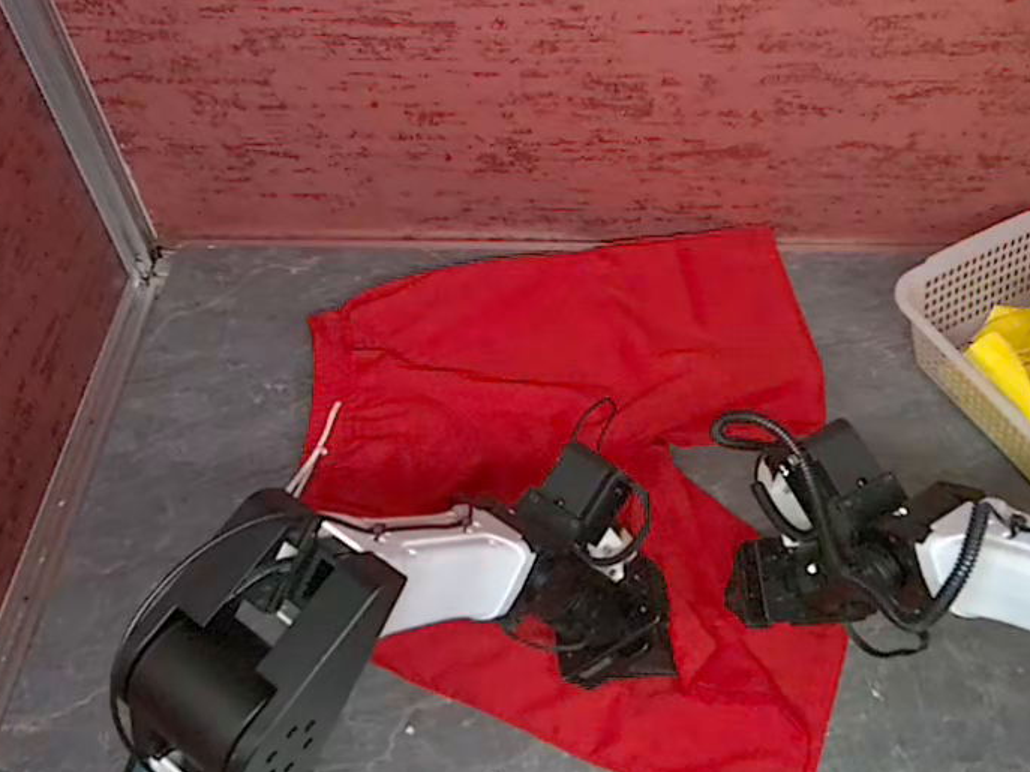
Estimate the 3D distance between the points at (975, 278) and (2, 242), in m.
0.95
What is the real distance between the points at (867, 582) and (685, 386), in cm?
42.1
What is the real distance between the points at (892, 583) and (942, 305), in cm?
49.9
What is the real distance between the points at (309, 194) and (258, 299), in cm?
13.2
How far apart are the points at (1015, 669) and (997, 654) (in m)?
0.02
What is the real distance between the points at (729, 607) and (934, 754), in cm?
19.9
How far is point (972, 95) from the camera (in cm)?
111.1
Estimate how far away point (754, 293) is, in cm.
121.1
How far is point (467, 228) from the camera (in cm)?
126.4
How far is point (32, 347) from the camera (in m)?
1.06
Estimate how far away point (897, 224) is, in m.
1.25
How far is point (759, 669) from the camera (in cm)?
91.6
